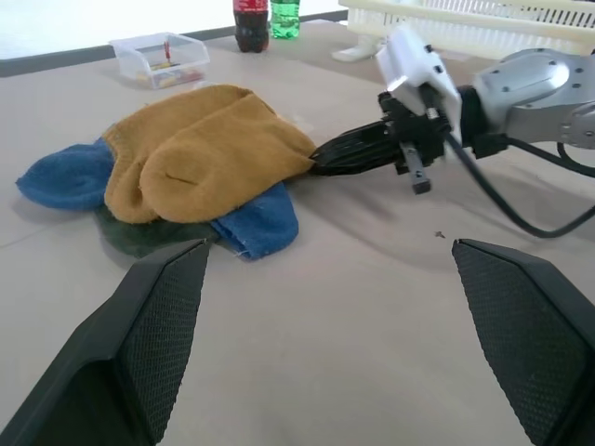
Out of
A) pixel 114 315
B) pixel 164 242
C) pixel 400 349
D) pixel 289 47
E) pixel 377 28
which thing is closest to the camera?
pixel 114 315

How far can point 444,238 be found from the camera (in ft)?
0.846

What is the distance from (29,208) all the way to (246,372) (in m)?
0.223

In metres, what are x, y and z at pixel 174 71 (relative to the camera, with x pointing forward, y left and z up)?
(0.507, 0.172, 0.217)

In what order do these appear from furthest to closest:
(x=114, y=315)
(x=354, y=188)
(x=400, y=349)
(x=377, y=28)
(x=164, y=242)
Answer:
(x=377, y=28) > (x=354, y=188) > (x=164, y=242) > (x=400, y=349) > (x=114, y=315)

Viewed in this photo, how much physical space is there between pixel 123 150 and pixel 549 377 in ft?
0.938

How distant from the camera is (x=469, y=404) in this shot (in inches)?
6.42

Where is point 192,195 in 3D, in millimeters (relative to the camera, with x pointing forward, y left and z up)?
(240, 68, 20)

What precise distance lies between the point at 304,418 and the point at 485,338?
100 mm

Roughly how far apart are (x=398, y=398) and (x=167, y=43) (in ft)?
1.953

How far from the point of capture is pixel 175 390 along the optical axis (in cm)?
7.7

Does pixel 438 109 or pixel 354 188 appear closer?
pixel 438 109

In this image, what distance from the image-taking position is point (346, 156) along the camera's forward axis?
29.6 centimetres

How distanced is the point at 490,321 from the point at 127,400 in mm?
79

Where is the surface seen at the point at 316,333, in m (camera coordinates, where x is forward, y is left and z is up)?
(0.194, -0.010, -0.057)

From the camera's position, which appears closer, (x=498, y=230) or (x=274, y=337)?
(x=274, y=337)

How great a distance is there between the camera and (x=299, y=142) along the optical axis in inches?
12.60

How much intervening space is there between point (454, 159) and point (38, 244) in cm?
34.9

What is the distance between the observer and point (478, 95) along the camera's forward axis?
10.21 inches

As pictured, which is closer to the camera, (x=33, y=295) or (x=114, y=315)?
(x=114, y=315)

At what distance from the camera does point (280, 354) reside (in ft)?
0.601

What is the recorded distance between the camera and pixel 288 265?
0.772 feet

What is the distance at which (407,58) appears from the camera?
21.9 centimetres
